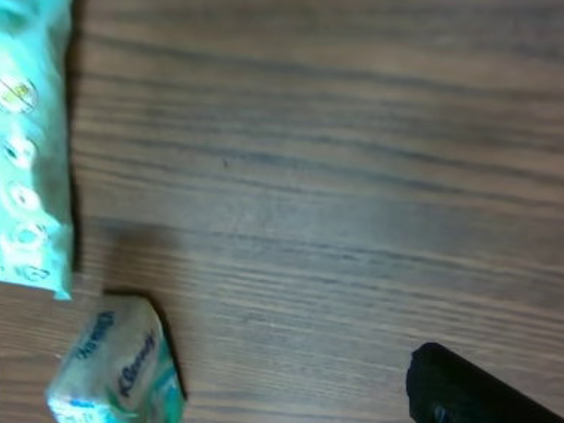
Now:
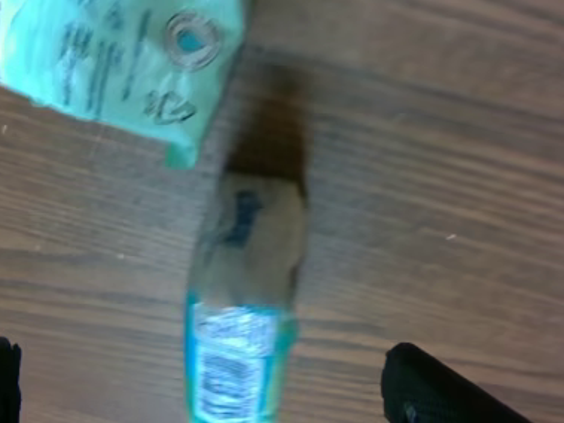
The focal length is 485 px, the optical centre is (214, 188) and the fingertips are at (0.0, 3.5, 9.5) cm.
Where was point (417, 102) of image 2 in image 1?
[204, 240]
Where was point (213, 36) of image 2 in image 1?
[42, 232]
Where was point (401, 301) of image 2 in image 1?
[261, 373]
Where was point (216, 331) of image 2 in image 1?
[65, 419]
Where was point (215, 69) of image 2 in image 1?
[50, 247]
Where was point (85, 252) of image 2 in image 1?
[32, 354]
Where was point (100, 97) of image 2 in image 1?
out of view
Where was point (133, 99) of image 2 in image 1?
[7, 269]
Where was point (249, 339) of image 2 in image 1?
out of view
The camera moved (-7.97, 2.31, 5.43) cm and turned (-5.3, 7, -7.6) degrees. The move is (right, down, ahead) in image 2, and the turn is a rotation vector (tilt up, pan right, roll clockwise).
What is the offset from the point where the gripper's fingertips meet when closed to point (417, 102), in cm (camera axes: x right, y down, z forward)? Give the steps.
Same point in image 1: (204, 240)
Lens distortion: small
Without the rotation = (204, 240) rotated by (5.3, -7, 7.6) degrees = (141, 190)
Shift in x = 141 − 417 = -276 px
Pixels from centre = 141 − 214 = -73 px
Depth = (focal length × move right − pixels from centre × move ahead) / shift = (485 × (-7.97) − (-73) × 5.43) / (-276) = (-3865.45 − (-396.39)) / (-276) = -3469.06 / (-276) = 12.6 cm
Right of the camera = (x − centre x) × depth / focal length = (417 − 214) × 12.6 / 485 = 5.3 cm
Down from the camera = (y − centre y) × depth / focal length = (102 − 188) × 12.6 / 485 = -2.2 cm
Offset = (right, down, depth) − fingertips = (5.3, -2.2, 12.6) − (0.0, 3.5, 9.5) = (5.3, -5.7, 3.1) cm
Between the fingers? no
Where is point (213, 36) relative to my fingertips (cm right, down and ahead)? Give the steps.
Same point in image 1: (42, 232)
Lens distortion: small
Without the rotation = (42, 232) rotated by (5.3, -7, 7.6) degrees = (-29, 160)
Shift in x = -29 − 213 = -242 px
Pixels from centre = -29 − 214 = -243 px
Depth = (focal length × move right − pixels from centre × move ahead) / shift = (485 × (-7.97) − (-243) × 5.43) / (-242) = (-3865.45 − (-1319.49)) / (-242) = -2545.96 / (-242) = 10.5 cm
Right of the camera = (x − centre x) × depth / focal length = (213 − 214) × 10.5 / 485 = 0.0 cm
Down from the camera = (y − centre y) × depth / focal length = (36 − 188) × 10.5 / 485 = -3.3 cm
Offset = (right, down, depth) − fingertips = (0.0, -3.3, 10.5) − (0.0, 3.5, 9.5) = (0.0, -6.8, 1.0) cm
Between the fingers? no
